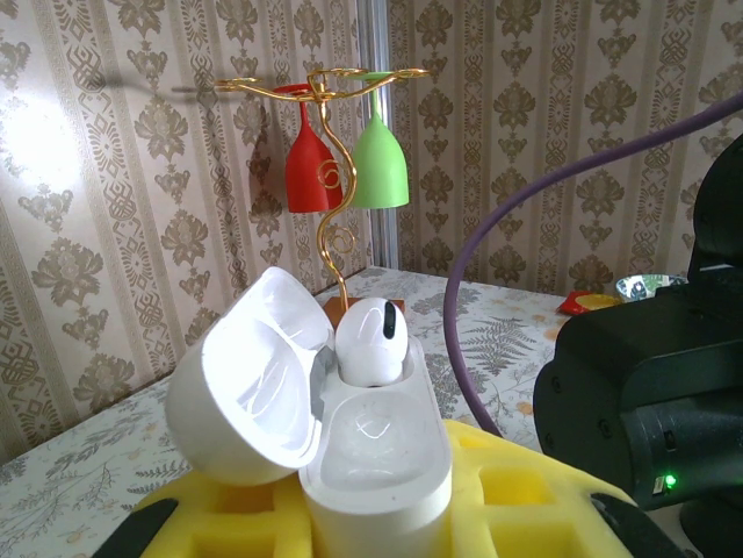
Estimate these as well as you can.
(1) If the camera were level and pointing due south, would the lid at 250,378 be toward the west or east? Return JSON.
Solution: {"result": "east"}
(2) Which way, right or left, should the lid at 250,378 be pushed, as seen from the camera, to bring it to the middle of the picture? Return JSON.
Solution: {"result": "right"}
